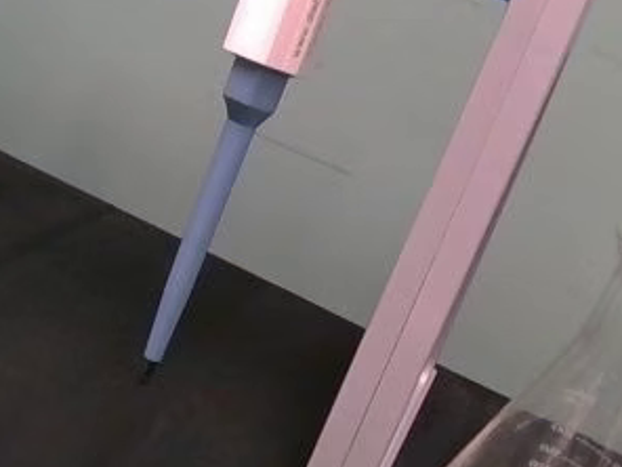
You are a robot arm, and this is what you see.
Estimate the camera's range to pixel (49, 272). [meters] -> 0.415 m
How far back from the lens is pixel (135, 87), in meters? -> 0.774 m
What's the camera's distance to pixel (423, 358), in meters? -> 0.254 m
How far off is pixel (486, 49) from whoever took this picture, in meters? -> 0.632 m
